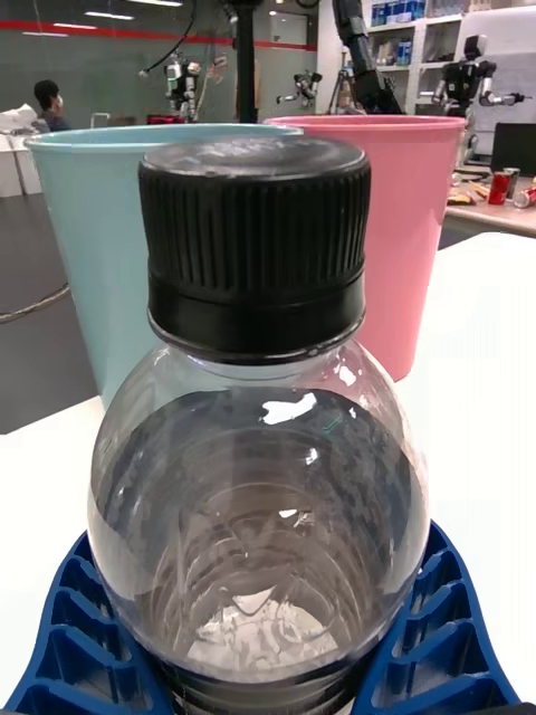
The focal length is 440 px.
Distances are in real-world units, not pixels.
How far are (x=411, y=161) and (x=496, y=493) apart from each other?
23.7 centimetres

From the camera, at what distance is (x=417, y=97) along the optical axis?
632.7cm

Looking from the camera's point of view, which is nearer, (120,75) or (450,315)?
(450,315)

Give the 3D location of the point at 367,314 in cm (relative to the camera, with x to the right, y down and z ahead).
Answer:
(8.5, -3.8, 36.8)

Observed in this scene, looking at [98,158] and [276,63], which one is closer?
[98,158]

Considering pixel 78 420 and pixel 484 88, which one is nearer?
pixel 78 420

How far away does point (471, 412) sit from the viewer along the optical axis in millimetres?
378

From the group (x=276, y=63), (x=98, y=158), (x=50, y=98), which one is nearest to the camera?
(x=98, y=158)

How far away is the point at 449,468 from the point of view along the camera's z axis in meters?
0.32

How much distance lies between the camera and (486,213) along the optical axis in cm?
138.4

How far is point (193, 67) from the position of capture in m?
5.51

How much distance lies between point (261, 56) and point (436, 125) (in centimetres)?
777.3

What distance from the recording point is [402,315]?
1.246 ft

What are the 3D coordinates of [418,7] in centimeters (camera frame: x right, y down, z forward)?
(207.2, -480.2, 592.5)

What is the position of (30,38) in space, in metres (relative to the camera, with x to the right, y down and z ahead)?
(-2.868, -3.914, 5.305)

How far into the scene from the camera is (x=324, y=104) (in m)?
6.93

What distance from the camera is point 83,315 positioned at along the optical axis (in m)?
0.27

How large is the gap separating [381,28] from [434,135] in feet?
25.46

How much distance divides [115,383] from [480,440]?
0.919ft

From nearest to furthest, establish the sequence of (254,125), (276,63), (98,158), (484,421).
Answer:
(98,158) → (254,125) → (484,421) → (276,63)

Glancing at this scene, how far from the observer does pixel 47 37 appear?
5394 millimetres

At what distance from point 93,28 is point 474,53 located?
467.6 centimetres

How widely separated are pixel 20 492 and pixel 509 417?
1.280ft
